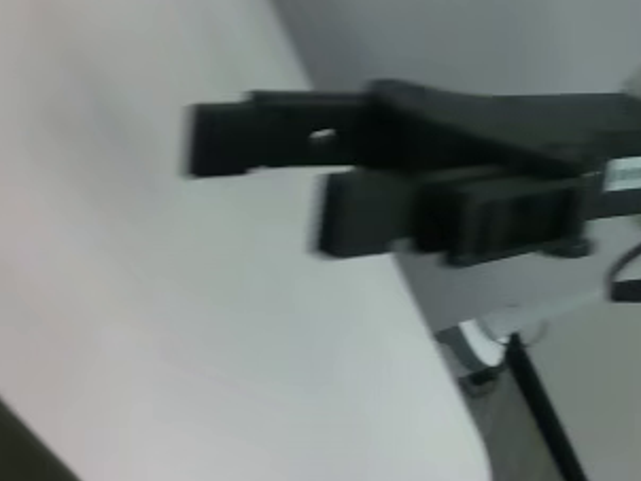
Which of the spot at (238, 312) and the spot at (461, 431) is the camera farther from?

spot at (461, 431)

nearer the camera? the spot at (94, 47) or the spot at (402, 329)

spot at (94, 47)

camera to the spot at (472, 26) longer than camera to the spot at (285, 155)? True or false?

true

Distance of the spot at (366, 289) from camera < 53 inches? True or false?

true

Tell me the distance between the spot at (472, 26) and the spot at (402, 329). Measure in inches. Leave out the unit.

6.7

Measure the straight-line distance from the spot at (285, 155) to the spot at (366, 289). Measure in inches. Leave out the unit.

9.5

